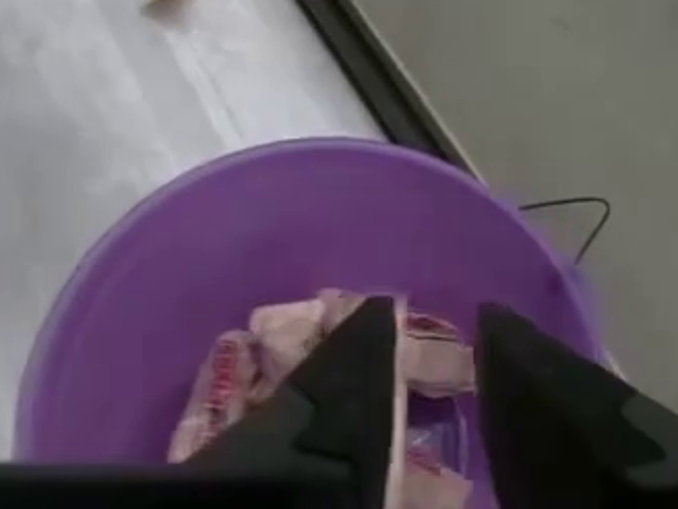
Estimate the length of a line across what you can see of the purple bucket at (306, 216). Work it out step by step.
Real size ~ 13.5 cm
Edge pixels: (36, 345), (529, 231)
Size in the image = sqrt((529 - 36)**2 + (345 - 231)**2) = 506 px
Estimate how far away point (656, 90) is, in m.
1.407
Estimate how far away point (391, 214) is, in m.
0.221
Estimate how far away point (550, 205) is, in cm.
128.4
